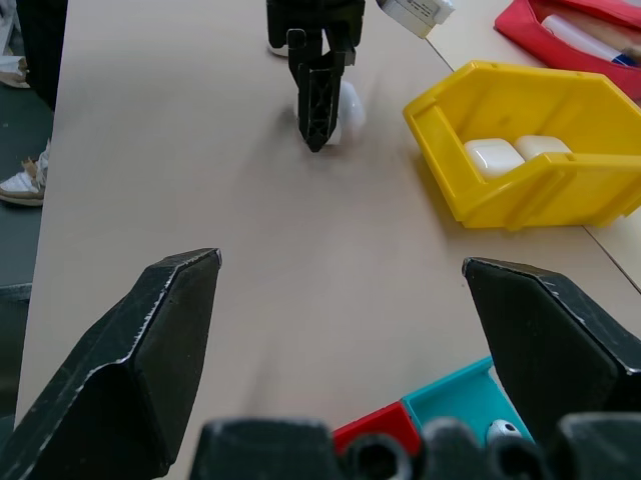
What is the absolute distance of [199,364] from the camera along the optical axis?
0.083m

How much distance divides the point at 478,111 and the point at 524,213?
0.344 ft

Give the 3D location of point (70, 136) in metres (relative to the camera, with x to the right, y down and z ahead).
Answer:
(-0.164, -0.069, 0.261)

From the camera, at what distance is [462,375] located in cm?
18.1

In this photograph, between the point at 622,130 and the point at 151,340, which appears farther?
the point at 622,130

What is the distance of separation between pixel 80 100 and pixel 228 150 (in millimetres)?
115

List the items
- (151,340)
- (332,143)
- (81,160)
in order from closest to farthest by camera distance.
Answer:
1. (151,340)
2. (81,160)
3. (332,143)

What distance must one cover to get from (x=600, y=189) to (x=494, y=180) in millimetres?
88

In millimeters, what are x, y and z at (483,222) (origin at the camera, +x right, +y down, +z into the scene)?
(118, -12, 276)

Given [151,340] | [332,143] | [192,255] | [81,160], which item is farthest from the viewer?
[332,143]

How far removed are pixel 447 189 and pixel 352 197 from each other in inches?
2.56

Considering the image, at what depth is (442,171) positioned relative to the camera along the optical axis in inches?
10.94

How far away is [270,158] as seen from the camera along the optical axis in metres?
0.290

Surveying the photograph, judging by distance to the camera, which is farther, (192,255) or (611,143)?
(611,143)

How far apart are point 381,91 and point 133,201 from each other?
25.2cm

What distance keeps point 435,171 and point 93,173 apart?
0.227 meters

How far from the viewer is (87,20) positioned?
357 millimetres

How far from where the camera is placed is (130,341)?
5.9cm

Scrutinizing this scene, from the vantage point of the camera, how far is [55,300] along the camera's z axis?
0.191 m

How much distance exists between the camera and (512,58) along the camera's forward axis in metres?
0.504

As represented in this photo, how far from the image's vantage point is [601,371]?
5.9 cm

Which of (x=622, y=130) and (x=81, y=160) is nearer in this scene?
(x=81, y=160)

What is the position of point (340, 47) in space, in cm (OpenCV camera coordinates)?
(1.6, -12.3, 25.1)
